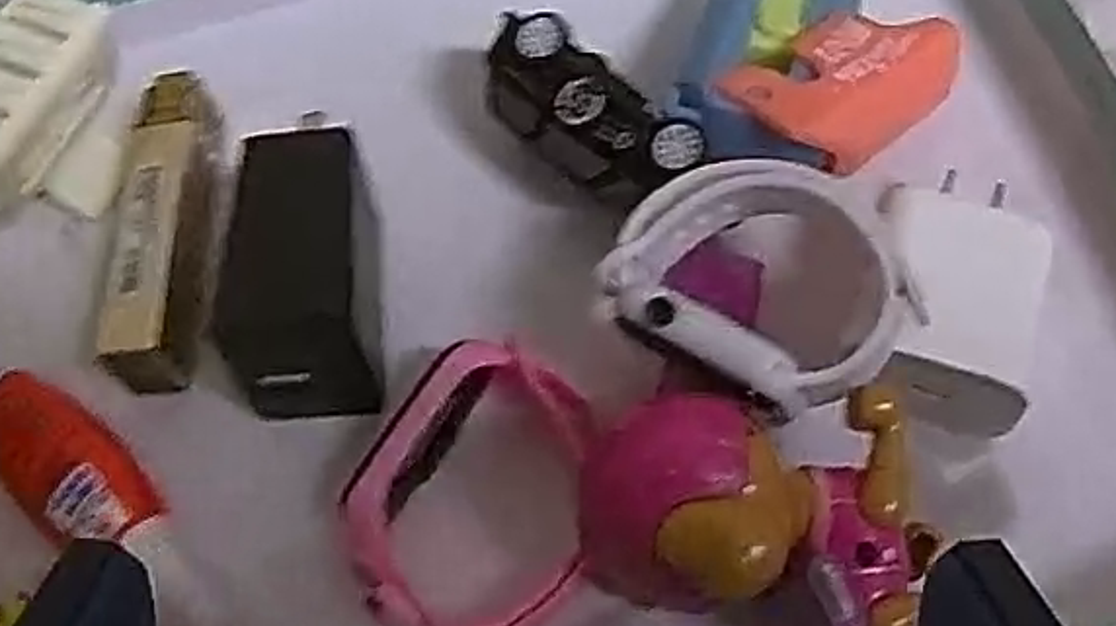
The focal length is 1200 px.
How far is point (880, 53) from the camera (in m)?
0.27
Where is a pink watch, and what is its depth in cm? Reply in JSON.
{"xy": [461, 375], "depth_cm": 24.1}
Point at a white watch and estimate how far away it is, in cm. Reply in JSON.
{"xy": [701, 207], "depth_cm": 23.8}
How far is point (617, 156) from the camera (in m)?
0.26
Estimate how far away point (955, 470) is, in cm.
24.3
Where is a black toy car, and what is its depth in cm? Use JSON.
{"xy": [592, 127], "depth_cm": 26.3}
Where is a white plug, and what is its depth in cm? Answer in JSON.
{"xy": [972, 260], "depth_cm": 23.8}
